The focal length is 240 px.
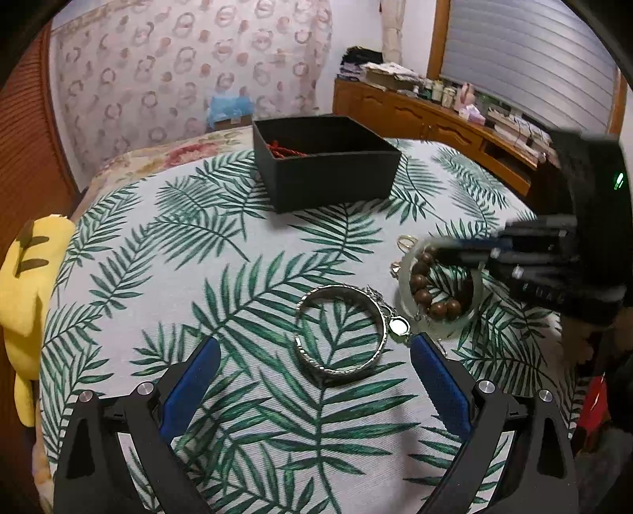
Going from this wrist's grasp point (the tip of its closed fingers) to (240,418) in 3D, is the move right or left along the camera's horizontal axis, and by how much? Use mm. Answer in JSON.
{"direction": "left", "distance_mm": 41}

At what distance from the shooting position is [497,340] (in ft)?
0.484

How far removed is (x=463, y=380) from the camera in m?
0.070

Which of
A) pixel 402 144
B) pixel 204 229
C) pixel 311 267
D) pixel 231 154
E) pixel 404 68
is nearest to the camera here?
pixel 311 267

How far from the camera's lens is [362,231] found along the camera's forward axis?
8.37 inches

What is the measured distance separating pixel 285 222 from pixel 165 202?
146mm

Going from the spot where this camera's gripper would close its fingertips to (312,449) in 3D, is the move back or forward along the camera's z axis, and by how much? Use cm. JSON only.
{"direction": "back", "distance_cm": 2.8}

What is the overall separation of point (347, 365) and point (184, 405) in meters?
0.095

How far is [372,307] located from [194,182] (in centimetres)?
24.4

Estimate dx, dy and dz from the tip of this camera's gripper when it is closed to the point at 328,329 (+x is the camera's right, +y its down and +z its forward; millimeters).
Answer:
(9, 3, 20)

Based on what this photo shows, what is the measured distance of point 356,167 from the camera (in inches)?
8.10

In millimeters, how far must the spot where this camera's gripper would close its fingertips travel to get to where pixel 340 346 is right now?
23

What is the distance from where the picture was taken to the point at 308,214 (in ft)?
0.731

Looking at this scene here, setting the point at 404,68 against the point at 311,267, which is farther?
the point at 404,68

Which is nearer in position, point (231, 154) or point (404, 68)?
point (231, 154)

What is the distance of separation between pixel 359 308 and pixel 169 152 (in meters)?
1.279

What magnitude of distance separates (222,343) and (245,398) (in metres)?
0.037

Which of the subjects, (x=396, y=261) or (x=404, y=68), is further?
(x=404, y=68)

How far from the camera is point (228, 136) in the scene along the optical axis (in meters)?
1.079

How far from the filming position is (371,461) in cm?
9.8

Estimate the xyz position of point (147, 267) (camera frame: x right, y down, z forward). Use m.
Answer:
(-0.142, -0.002, 0.170)

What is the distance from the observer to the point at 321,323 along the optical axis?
6.04 inches

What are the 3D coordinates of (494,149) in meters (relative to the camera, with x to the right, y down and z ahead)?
(0.991, -0.666, 0.952)

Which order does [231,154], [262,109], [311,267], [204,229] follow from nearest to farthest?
[311,267]
[204,229]
[231,154]
[262,109]

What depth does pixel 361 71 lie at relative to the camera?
1508mm

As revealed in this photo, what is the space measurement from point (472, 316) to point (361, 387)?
9.9 centimetres

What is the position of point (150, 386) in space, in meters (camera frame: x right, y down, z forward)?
(-0.058, 0.041, 0.064)
